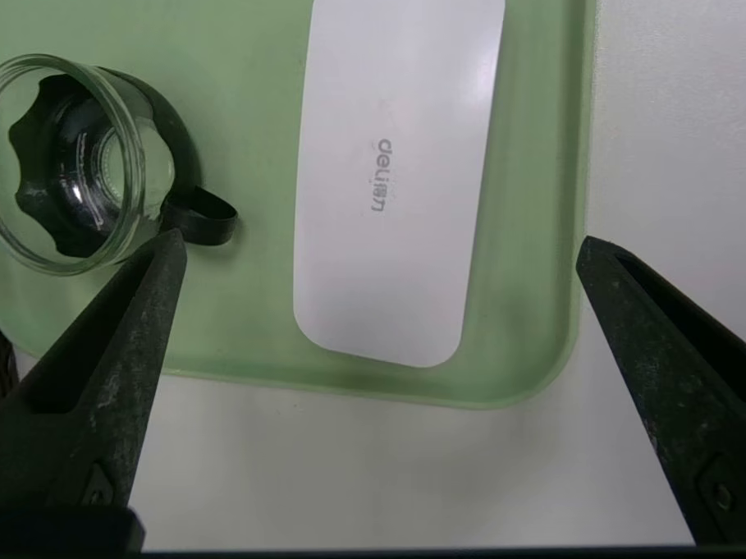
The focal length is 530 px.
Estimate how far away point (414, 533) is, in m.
0.226
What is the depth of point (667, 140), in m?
0.173
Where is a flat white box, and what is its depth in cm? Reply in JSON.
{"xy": [395, 173], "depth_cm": 17.0}
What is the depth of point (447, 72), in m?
0.163
